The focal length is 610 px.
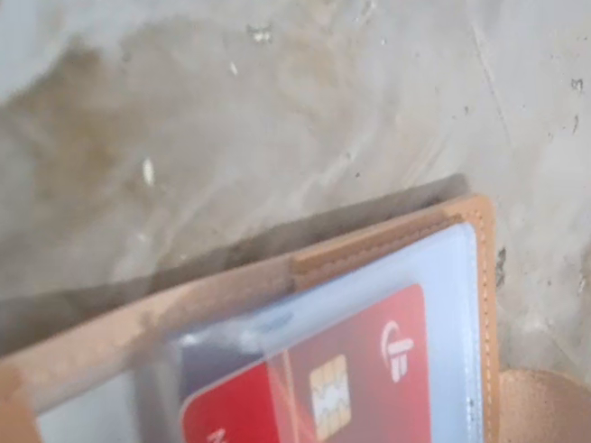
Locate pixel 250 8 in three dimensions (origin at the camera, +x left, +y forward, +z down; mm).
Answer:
(6, 93, -27)

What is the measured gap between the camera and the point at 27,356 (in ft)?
0.220

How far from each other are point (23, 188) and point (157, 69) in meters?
0.022

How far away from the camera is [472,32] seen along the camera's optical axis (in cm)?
13.3

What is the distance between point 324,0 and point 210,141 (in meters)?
0.031

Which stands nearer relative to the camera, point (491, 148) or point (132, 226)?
point (132, 226)

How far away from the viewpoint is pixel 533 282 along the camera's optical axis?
157mm

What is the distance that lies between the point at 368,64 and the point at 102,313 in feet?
0.202

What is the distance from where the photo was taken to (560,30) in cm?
16.1

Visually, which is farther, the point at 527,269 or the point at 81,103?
the point at 527,269

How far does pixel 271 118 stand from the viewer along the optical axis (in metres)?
0.095

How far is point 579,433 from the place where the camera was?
124 millimetres

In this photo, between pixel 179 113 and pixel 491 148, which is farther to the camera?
pixel 491 148

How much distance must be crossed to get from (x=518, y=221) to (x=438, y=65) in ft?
0.151

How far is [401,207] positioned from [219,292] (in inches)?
1.85

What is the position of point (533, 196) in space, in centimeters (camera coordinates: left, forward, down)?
(-6.0, 15.5, -0.5)

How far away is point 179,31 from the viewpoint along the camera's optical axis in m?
0.085

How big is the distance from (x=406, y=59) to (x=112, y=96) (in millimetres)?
60

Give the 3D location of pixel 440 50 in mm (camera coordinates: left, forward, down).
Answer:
(-28, 126, -30)

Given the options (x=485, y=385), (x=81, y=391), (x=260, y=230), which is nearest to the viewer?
(x=81, y=391)

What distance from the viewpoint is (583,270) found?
179 millimetres

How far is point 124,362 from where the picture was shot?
7.3cm

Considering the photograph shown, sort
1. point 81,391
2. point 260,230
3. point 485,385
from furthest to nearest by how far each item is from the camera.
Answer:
point 485,385, point 260,230, point 81,391
